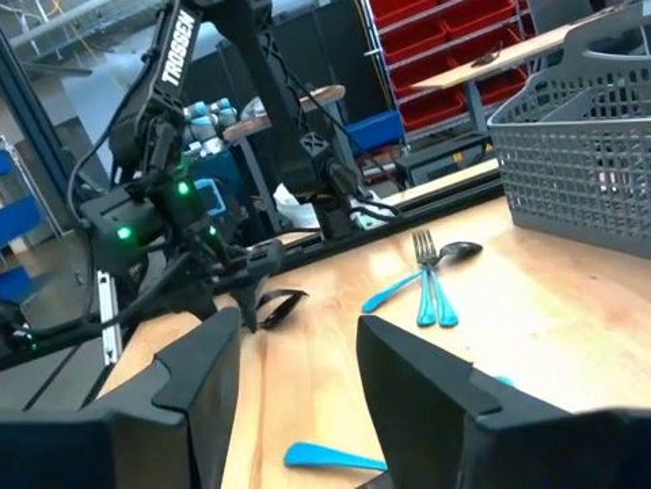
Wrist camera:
What is the current distance between the fingertips and the blue handle at pixel [446, 314]? Answer in cm. Number only. -> 36.0
Compute the x-y correction (gripper frame, no approach) needed to point the gripper at the basket at pixel [592, 129]. Answer in cm. -> right by 27.7 / up by 1.7
How much reach is still needed along the approach axis to get level with the basket at pixel [592, 129]? Answer in cm. Number only. -> 29.5
camera view, up or down, to get the fingers pointed at the light-blue handle at pixel [305, 454] -> down
Estimate how far the light-blue handle at pixel [305, 454] sits to the left or right of the gripper tips. Answer in cm. -> right by 2.2
How far to go forward till I'm level with the light-blue handle at pixel [305, 454]? Answer in cm. Number only. -> 15.8
